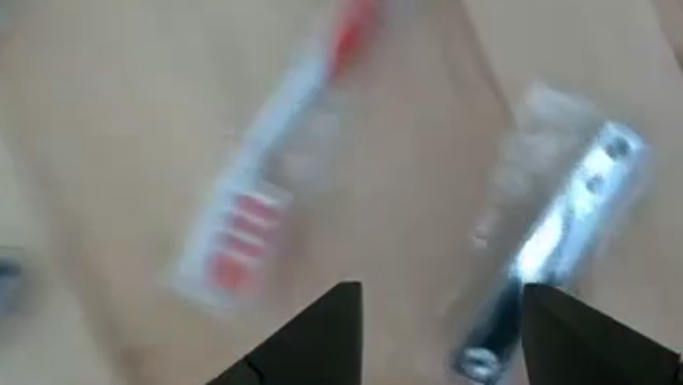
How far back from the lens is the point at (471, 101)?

From the lens, the point at (471, 101) is about 16.3 centimetres away.

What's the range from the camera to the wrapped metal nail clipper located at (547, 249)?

The camera's distance to the wrapped metal nail clipper located at (547, 249) comes out to 16.1 centimetres.

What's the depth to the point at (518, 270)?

From the viewpoint of this photo, the point at (518, 270) is 16.3 centimetres away.

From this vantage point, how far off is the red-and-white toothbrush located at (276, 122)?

The camera's distance to the red-and-white toothbrush located at (276, 122) comes out to 16.7 centimetres.

